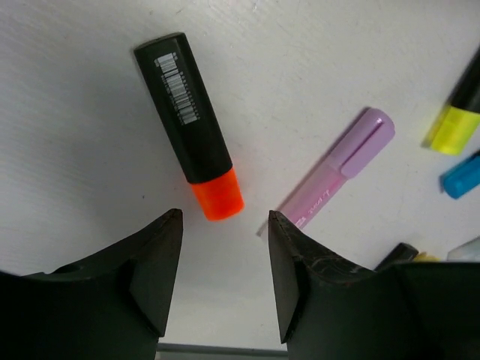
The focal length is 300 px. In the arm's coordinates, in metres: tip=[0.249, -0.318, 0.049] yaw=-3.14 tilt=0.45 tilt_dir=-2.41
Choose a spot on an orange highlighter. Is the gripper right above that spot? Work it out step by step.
Orange highlighter: pixel (166, 59)
Spot straight below the gripper: (211, 190)
Error right in the picture ≈ -0.016 m
Error up in the picture ≈ 0.071 m
Picture right, in the arm's axes = (cos(yaw), sin(yaw)) = (cos(-3.14), sin(-3.14)) = (-1.000, -0.002)
Picture up, in the arm's axes = (-sin(yaw), cos(yaw)) = (0.002, -1.000)
Move = error right * picture right + error up * picture up = -0.016 * (-1.000, -0.002) + 0.071 * (0.002, -1.000) = (0.016, -0.071) m
New position = tip + move = (0.249, -0.318) + (0.016, -0.071) = (0.265, -0.389) m
Length of the move = sqrt(0.016^2 + (-0.071)^2) = 0.073 m
Lined up (within 0.02 m)? 0.073 >= 0.02, so no
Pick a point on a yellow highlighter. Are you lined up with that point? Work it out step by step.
Yellow highlighter: pixel (457, 123)
Spot straight below the gripper: (211, 190)
Error right in the picture ≈ 0.178 m
Error up in the picture ≈ 0.018 m
Picture right, in the arm's axes = (cos(yaw), sin(yaw)) = (cos(-3.14), sin(-3.14)) = (-1.000, -0.002)
Picture up, in the arm's axes = (-sin(yaw), cos(yaw)) = (0.002, -1.000)
Move = error right * picture right + error up * picture up = 0.178 * (-1.000, -0.002) + 0.018 * (0.002, -1.000) = (-0.178, -0.018) m
New position = tip + move = (0.249, -0.318) + (-0.178, -0.018) = (0.071, -0.336) m
Length of the move = sqrt((-0.178)^2 + (-0.018)^2) = 0.179 m
Lined up (within 0.02 m)? 0.179 >= 0.02, so no
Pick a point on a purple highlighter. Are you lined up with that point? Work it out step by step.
Purple highlighter: pixel (373, 130)
Spot straight below the gripper: (211, 190)
Error right in the picture ≈ 0.106 m
Error up in the picture ≈ 0.022 m
Picture right, in the arm's axes = (cos(yaw), sin(yaw)) = (cos(-3.14), sin(-3.14)) = (-1.000, -0.002)
Picture up, in the arm's axes = (-sin(yaw), cos(yaw)) = (0.002, -1.000)
Move = error right * picture right + error up * picture up = 0.106 * (-1.000, -0.002) + 0.022 * (0.002, -1.000) = (-0.106, -0.022) m
New position = tip + move = (0.249, -0.318) + (-0.106, -0.022) = (0.143, -0.340) m
Length of the move = sqrt((-0.106)^2 + (-0.022)^2) = 0.108 m
Lined up (within 0.02 m)? 0.108 >= 0.02, so no
